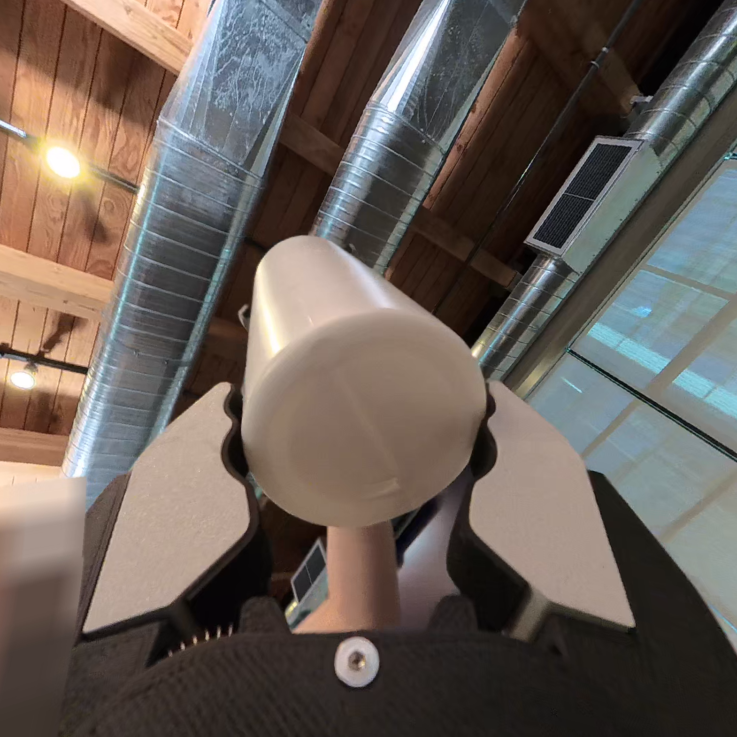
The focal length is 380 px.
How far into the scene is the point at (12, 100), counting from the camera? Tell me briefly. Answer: From the lens, the point at (12, 100) is about 5.9 feet away.
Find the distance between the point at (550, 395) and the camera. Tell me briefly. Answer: Relative to the camera, the point at (550, 395) sits at a depth of 10.3 feet.
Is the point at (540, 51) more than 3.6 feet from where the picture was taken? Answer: yep
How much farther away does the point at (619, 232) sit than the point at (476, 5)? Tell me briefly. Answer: The front-to-back separation from the point at (476, 5) back to the point at (619, 232) is 4.3 feet.
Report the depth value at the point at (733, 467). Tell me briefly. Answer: In this image, the depth of the point at (733, 467) is roughly 7.1 feet.
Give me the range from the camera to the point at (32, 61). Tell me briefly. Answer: The camera sees the point at (32, 61) at a depth of 5.8 feet.
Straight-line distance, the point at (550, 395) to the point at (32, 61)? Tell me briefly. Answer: Taking depth into account, the point at (550, 395) and the point at (32, 61) are 12.0 feet apart.
